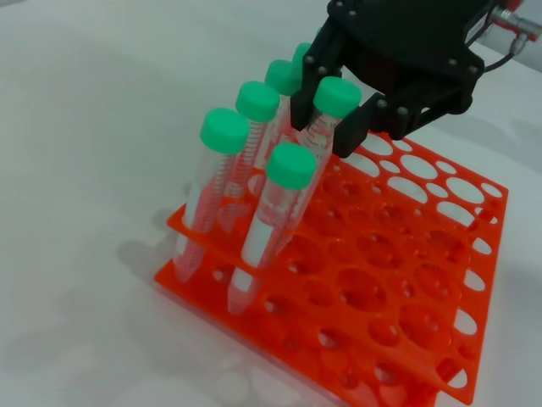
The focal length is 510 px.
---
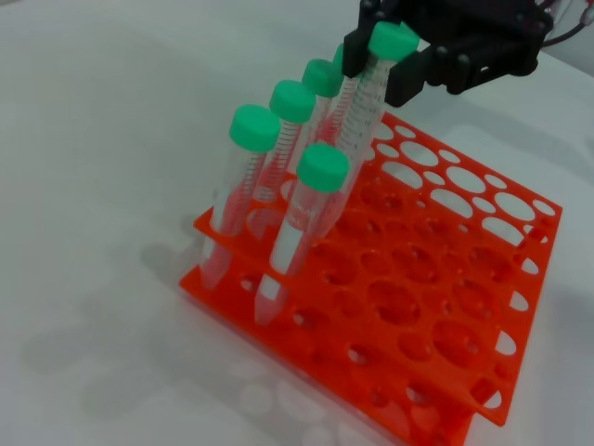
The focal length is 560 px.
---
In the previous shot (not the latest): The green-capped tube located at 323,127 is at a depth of 10.5 inches.
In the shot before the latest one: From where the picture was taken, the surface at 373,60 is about 10.3 inches away.
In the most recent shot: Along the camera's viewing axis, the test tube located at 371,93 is 10.8 inches out.
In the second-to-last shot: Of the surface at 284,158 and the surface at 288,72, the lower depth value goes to the surface at 284,158.
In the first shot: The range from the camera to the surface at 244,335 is 10.9 inches.
